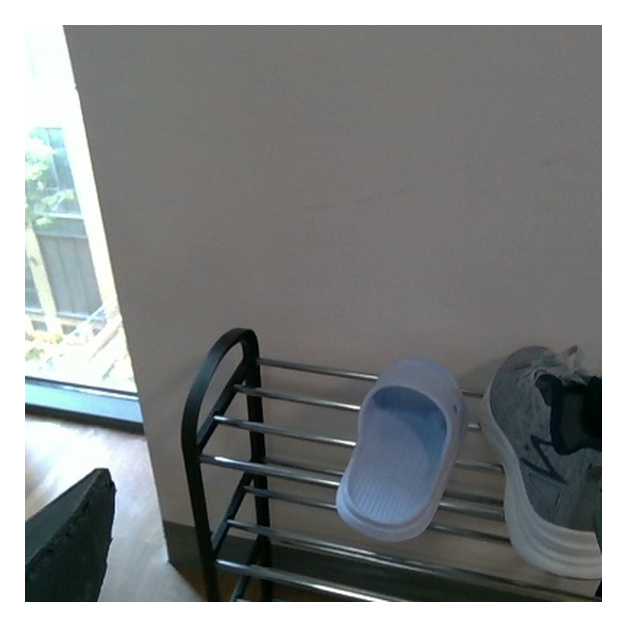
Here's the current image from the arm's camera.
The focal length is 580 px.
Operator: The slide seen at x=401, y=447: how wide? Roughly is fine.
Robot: Approximately 4 inches.
